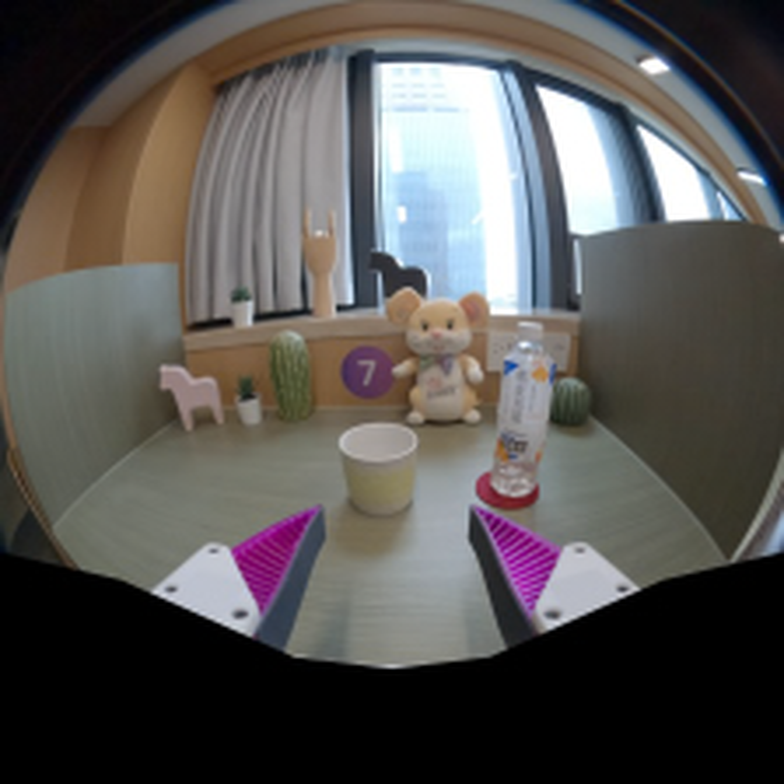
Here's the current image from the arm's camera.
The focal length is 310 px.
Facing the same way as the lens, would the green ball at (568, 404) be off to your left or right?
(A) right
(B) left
A

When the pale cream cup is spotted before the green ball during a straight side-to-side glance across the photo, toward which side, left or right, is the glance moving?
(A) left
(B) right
B

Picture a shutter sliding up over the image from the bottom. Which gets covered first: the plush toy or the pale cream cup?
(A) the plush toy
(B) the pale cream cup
B

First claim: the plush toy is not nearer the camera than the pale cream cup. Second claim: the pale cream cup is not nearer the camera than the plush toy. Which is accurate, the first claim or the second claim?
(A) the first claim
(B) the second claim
A

